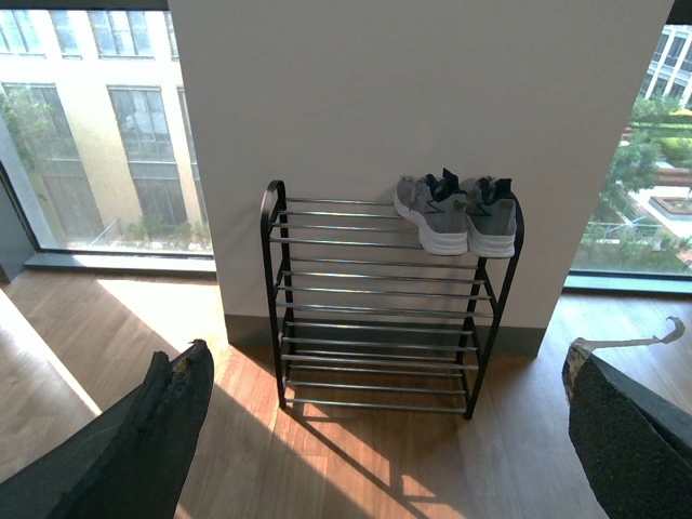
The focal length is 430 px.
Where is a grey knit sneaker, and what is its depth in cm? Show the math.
Position in the image: (424, 200)
Endpoints: (429, 175), (431, 253)
Apparent span = √((431 − 429)² + (253 − 175)²) = 78 px
Real span ≈ 14.8 cm
Distance = focal length × real span / apparent span = 430 × 14.8 / 78 = 81.6 cm
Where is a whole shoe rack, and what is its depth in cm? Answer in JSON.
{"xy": [373, 316], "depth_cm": 114.7}
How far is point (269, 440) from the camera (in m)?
0.969
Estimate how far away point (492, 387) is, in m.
1.093
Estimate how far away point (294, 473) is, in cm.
90.5
